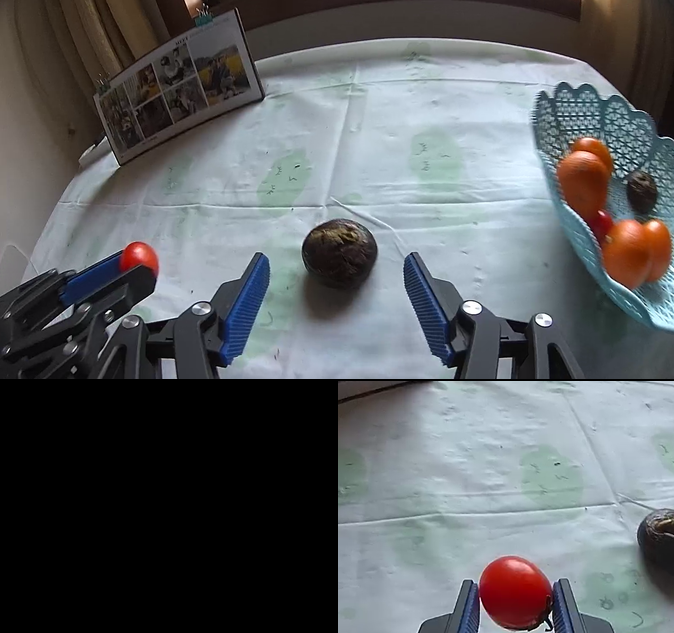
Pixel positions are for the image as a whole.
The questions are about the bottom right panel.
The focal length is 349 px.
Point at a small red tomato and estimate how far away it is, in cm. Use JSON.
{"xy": [515, 592], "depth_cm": 11.4}
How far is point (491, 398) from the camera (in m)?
0.31
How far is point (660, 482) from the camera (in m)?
0.25
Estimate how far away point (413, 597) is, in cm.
17.1
